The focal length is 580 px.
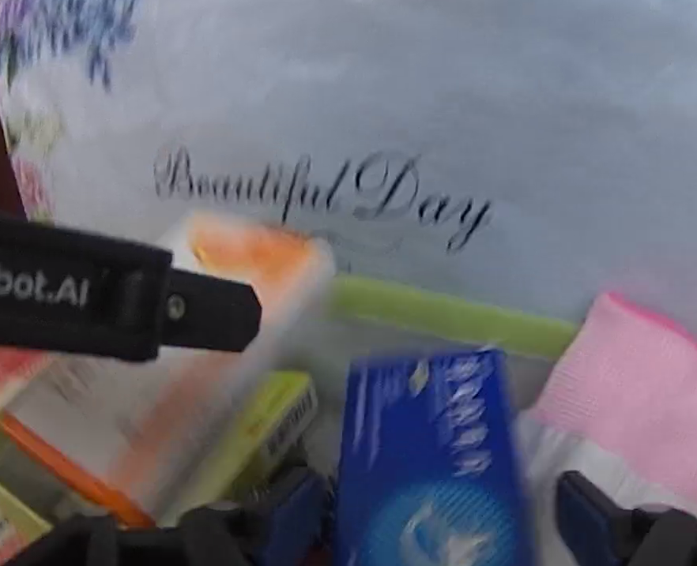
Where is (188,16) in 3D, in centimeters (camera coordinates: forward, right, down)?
(23.7, -7.4, -11.9)

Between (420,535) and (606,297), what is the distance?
0.417 ft

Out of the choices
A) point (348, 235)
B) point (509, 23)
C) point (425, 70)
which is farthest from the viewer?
point (348, 235)

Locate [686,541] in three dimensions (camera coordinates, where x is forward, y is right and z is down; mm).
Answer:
(72, 50, 39)

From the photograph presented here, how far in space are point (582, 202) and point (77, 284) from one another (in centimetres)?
16.3

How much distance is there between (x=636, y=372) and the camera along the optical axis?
0.578ft

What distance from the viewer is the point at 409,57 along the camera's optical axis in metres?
0.200

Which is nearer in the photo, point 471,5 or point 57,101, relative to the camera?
point 471,5

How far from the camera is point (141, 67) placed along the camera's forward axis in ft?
0.862

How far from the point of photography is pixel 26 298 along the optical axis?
84mm

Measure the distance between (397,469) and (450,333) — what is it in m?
0.114

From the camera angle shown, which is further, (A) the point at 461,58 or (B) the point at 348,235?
(B) the point at 348,235

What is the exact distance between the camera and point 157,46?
0.252m

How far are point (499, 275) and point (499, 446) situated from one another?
0.105m

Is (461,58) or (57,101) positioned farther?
(57,101)

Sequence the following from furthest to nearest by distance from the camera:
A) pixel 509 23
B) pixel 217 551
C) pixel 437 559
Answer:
pixel 509 23
pixel 437 559
pixel 217 551

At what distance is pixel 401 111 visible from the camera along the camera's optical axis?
0.690 ft

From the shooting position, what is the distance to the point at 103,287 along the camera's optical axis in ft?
0.318

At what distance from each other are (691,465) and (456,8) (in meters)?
0.172

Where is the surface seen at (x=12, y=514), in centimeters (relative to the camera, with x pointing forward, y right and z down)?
(17.4, -12.4, 7.8)

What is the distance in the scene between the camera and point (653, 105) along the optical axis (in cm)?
16.4

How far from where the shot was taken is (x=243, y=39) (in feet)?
0.753

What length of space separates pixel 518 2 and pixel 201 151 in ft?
0.518
